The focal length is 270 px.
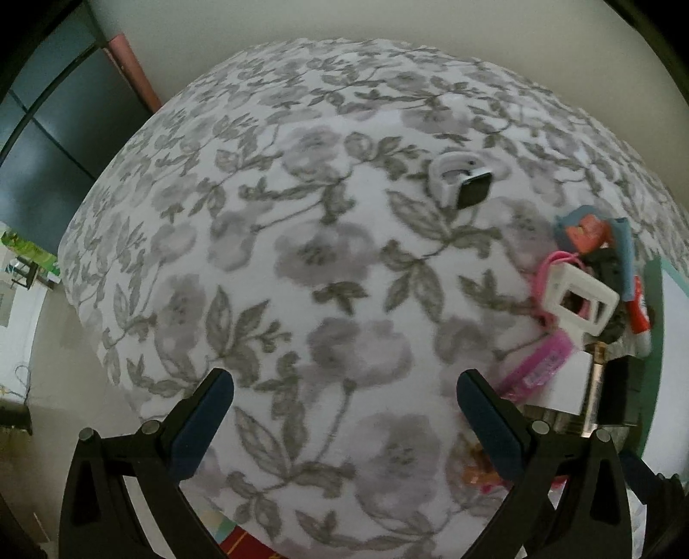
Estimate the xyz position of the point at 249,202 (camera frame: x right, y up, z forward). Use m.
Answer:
(-0.084, 0.083, 0.216)

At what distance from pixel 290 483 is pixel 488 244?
21.9 centimetres

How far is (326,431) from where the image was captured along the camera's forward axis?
150 millimetres

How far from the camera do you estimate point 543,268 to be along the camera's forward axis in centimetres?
15.2

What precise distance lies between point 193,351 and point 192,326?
0.80 inches

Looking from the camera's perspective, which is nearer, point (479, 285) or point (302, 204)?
point (479, 285)

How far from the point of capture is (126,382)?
0.18m

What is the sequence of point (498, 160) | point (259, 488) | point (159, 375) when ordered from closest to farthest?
point (259, 488)
point (159, 375)
point (498, 160)

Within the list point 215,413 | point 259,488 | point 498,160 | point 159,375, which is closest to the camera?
point 215,413

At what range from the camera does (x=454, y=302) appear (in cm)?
16.5

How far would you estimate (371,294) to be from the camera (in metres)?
0.17

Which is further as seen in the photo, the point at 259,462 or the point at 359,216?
the point at 359,216

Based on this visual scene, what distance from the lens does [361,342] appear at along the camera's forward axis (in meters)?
0.17

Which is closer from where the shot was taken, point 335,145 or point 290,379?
point 290,379

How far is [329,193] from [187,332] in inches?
6.35

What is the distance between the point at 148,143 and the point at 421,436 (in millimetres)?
561

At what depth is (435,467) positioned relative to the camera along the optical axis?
0.13m

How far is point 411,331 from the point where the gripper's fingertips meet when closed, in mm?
56

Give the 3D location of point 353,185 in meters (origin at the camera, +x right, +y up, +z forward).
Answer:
(0.008, 0.091, 0.205)

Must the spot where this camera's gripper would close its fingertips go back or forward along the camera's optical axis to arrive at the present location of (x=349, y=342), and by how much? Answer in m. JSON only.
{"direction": "forward", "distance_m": 0.036}

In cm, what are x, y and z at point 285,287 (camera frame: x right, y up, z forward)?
(-4.1, 0.6, 18.5)

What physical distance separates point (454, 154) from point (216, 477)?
1.045 feet

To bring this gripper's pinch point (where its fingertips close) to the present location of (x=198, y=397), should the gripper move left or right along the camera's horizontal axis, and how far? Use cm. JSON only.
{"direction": "left", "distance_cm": 5.2}

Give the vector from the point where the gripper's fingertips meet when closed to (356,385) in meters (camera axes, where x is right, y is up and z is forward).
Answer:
(0.008, -0.021, 0.027)

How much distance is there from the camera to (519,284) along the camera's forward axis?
162mm

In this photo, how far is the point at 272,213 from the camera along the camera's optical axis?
208mm

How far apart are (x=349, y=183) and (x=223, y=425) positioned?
21.2 centimetres
